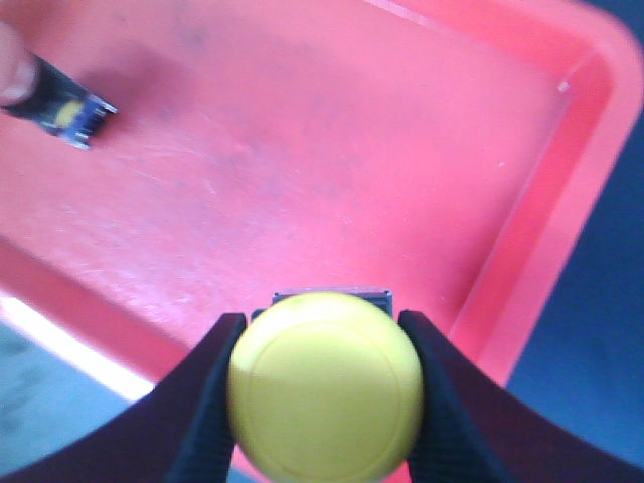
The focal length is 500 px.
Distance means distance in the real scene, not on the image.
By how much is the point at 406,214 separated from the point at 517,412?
0.19 m

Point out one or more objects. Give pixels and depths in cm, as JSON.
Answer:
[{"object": "yellow switch", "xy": [323, 383], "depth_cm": 8.9}]

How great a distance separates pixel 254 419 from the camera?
74mm

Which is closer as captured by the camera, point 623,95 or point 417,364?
point 417,364

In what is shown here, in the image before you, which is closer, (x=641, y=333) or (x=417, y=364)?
(x=417, y=364)

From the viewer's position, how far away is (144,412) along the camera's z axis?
76 millimetres

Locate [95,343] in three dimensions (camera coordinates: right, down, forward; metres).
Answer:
(-0.109, 0.057, 0.241)

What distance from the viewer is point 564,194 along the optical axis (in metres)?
0.23

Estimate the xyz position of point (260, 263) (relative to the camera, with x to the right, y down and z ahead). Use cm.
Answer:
(-3.3, 2.0, 26.5)

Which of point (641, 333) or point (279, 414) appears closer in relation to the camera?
point (279, 414)

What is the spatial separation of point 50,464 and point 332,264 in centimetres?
20.1

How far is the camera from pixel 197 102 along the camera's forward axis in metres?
0.28

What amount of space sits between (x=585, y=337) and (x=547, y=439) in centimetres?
20.5

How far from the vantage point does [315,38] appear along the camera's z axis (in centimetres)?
27.8

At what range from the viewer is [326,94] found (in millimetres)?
273

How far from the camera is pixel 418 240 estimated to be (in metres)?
0.26

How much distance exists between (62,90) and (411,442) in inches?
9.27

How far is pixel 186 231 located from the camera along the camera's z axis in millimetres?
270
